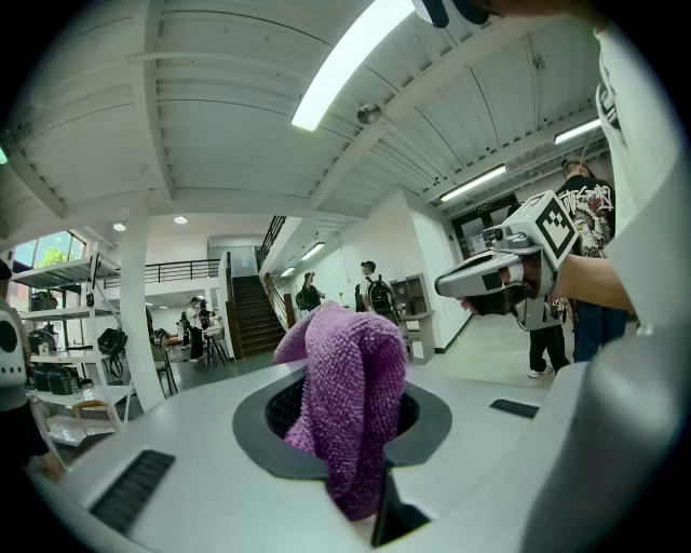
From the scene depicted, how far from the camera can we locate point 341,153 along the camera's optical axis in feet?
5.54

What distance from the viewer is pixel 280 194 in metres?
2.18

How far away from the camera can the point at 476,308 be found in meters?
0.19

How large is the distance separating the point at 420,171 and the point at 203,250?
841.7 cm

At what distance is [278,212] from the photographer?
7.200 ft

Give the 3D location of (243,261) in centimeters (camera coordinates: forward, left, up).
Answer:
(771.1, 515.2, 79.7)

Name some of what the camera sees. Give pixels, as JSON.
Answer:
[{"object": "purple cloth", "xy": [346, 388]}]

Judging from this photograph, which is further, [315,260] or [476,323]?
[315,260]

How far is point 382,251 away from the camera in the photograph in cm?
295.3

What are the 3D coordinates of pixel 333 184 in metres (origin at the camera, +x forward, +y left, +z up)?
(1.950, 0.117, 1.219)

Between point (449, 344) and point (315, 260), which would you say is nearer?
point (449, 344)

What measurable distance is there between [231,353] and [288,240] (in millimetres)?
2752

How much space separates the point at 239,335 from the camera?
142.09 inches

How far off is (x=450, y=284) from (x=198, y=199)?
2.54 meters

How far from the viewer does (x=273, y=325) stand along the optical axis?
4184mm

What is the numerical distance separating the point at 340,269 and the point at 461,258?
3328 mm

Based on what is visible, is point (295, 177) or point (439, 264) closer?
point (295, 177)

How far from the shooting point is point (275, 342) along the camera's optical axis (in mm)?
3639
